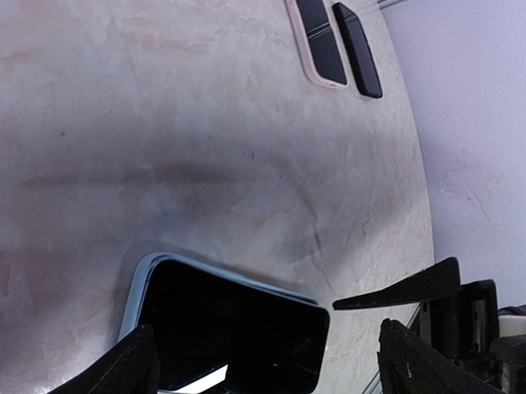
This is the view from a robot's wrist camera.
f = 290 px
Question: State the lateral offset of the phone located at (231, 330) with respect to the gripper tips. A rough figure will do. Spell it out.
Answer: Left two centimetres

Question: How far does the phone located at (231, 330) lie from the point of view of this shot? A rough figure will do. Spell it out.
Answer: Sixteen centimetres

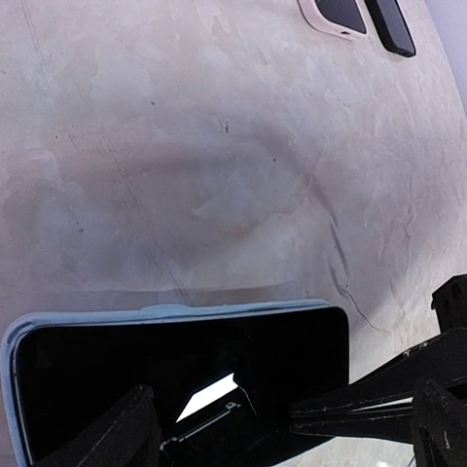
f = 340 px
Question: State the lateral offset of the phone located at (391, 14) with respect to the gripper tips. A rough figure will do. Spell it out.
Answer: Right twelve centimetres

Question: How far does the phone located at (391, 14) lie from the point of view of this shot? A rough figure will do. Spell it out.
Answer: Thirty centimetres

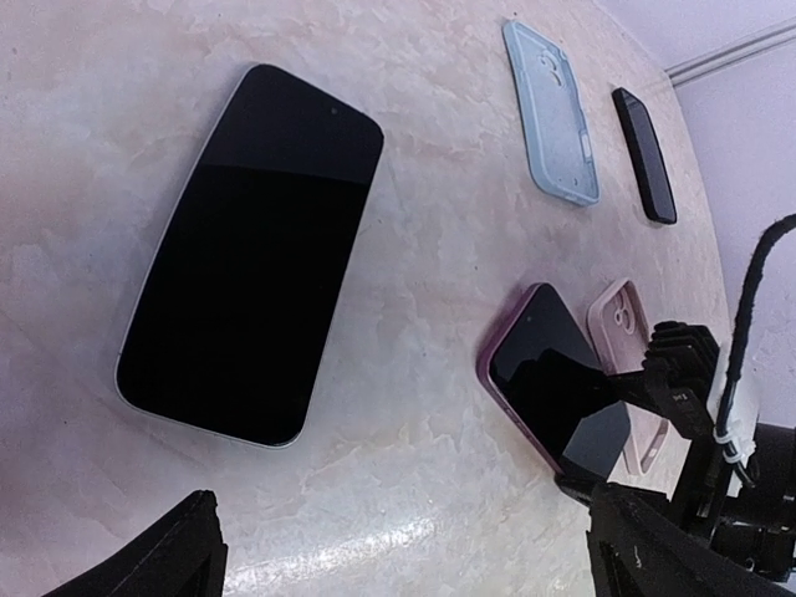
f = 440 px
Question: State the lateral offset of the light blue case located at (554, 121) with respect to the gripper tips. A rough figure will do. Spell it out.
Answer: Right twelve centimetres

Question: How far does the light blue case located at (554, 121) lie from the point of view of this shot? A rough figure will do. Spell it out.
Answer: Thirty centimetres

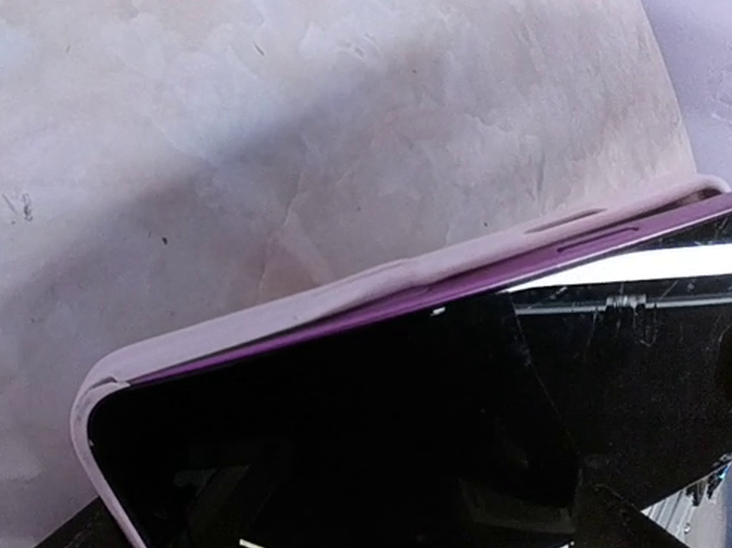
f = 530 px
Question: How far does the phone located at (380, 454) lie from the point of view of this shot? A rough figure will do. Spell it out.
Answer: Eight centimetres

